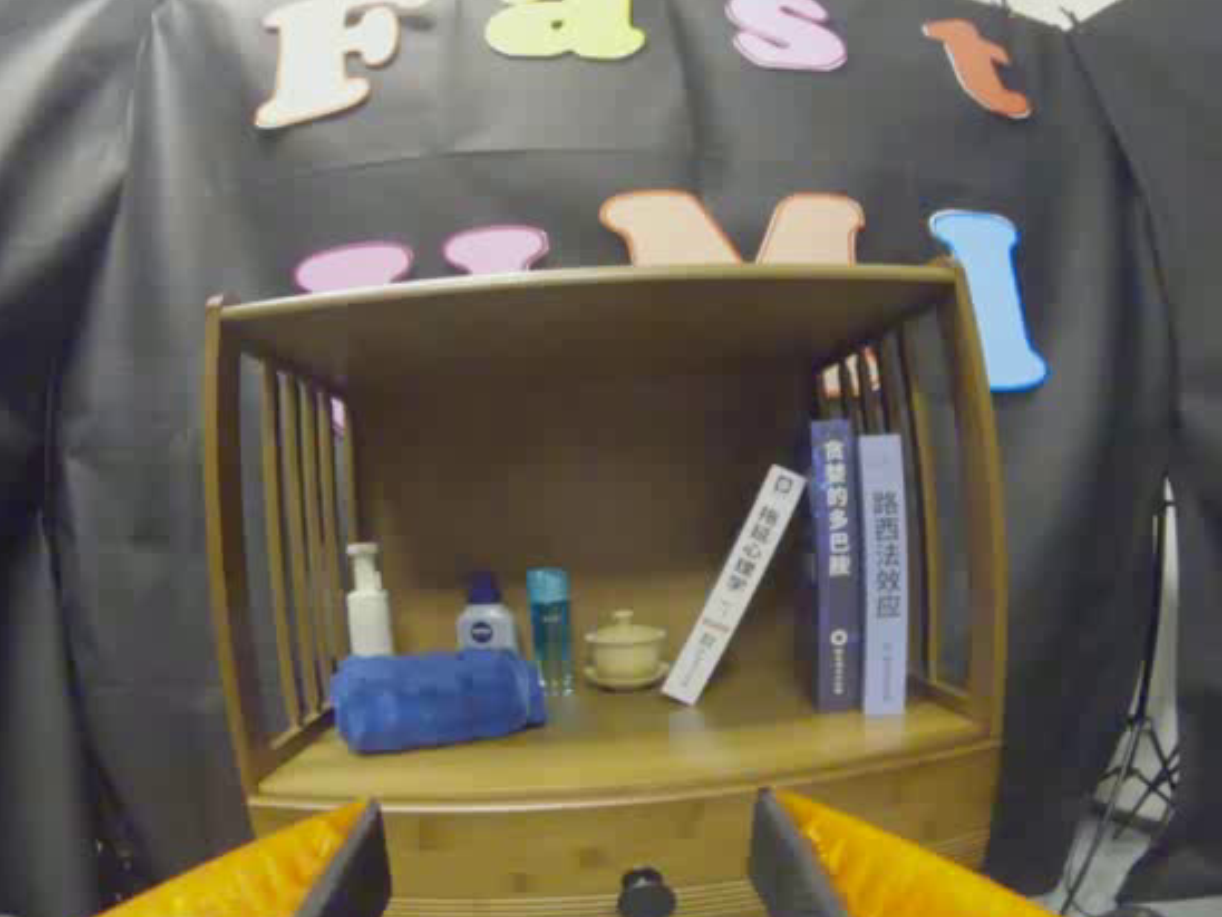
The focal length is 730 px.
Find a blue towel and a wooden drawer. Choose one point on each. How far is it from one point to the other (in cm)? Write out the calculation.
Blue towel: at (438, 697), depth ≈ 56.1 cm
Wooden drawer: at (507, 871), depth ≈ 44.3 cm
Gap across the image ≈ 12.8 cm
Depth gap = 56.1 − 44.3 = 11.8 cm
Straight-line distance = √(gap across the image² + depth gap²) = √(12.8² + 11.8²) = 17.4 cm
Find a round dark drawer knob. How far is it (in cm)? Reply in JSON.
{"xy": [645, 898], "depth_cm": 42.0}
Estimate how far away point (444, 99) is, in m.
0.81
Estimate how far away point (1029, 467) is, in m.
0.88
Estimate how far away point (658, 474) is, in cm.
81.4
